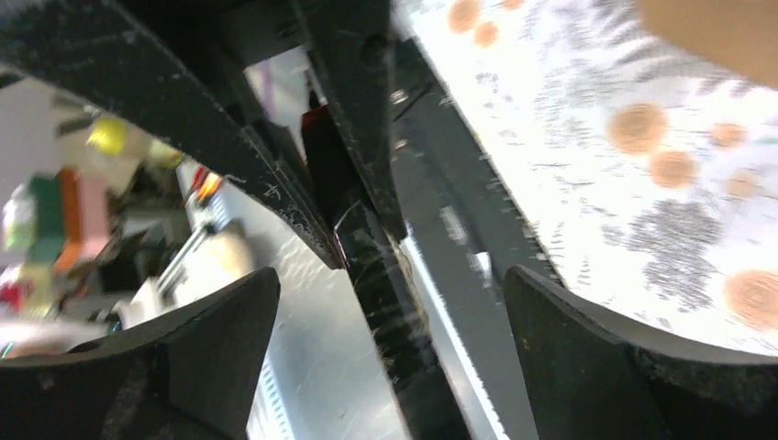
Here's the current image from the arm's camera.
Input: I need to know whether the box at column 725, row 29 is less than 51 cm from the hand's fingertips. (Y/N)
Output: Y
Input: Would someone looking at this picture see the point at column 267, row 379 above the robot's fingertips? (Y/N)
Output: N
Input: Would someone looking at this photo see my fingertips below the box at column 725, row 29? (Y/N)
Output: Y
